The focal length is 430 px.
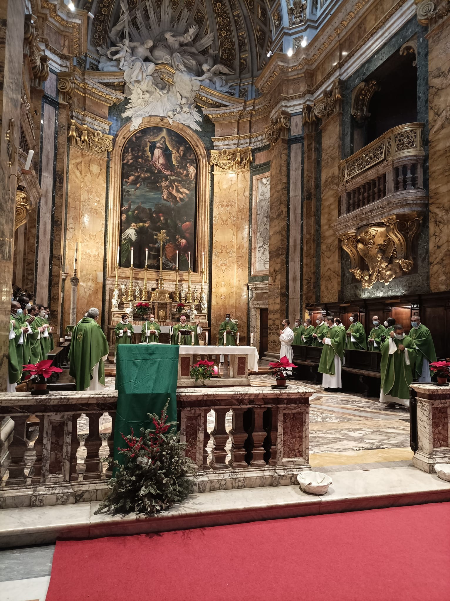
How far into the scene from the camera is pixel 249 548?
114 inches

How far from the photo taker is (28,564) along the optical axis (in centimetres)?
267

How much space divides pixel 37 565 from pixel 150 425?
118 centimetres

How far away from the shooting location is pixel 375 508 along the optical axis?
361 cm

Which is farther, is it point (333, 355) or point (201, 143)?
point (201, 143)

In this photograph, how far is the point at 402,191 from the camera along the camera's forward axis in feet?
32.9

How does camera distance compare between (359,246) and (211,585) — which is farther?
(359,246)

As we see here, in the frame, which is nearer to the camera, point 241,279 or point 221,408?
point 221,408

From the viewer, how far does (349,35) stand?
1340 cm

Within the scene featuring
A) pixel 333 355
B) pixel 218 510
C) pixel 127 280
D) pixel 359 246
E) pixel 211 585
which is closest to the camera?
pixel 211 585

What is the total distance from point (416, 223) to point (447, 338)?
2.97 m

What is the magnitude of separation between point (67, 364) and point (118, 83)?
40.2ft

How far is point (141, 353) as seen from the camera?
3.56m

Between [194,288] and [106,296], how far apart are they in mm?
3510

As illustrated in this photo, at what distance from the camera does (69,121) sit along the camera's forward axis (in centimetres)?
1535

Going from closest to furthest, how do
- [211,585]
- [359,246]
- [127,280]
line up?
[211,585]
[359,246]
[127,280]

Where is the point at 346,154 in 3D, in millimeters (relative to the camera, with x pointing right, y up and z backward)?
(3831, 4621, -13453)

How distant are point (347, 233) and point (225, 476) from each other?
1028 centimetres

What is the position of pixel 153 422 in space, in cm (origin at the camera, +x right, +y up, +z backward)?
(-57, -97, -339)

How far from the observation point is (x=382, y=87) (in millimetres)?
13195

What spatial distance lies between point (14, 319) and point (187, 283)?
35.7 feet

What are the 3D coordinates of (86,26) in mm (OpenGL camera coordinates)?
(-4631, 9139, -14195)

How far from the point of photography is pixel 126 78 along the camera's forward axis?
17375mm
